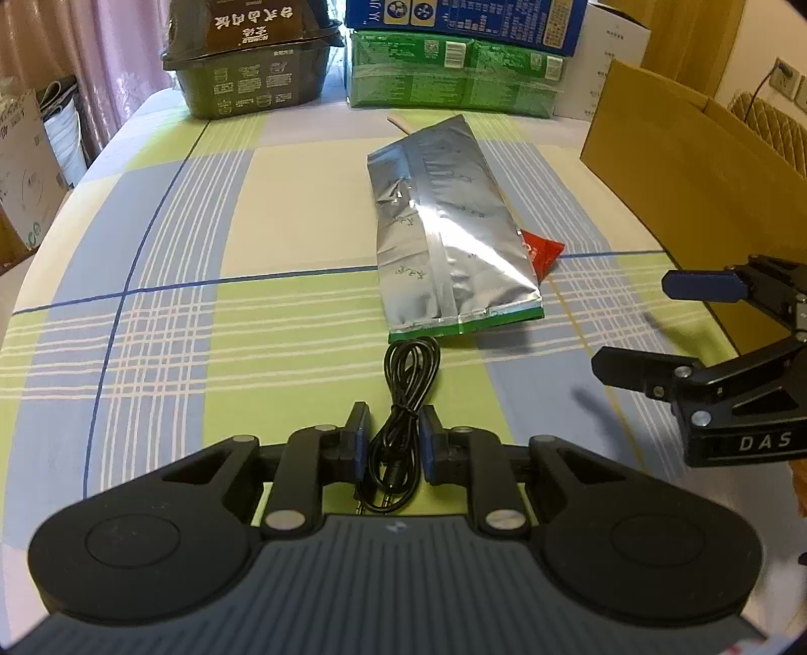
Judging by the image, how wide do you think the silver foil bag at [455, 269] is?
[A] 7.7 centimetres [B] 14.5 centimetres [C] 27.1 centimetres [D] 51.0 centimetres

A

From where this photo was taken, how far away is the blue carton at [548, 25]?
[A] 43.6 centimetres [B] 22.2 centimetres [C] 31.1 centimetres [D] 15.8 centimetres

C

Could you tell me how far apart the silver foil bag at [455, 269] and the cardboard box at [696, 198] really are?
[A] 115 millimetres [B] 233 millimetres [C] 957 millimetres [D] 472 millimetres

B

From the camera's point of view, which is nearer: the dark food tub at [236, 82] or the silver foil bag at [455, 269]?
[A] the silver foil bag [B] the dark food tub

A

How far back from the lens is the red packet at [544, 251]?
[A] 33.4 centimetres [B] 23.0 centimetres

B

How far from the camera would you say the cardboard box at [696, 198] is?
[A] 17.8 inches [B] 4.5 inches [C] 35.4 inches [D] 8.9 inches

D

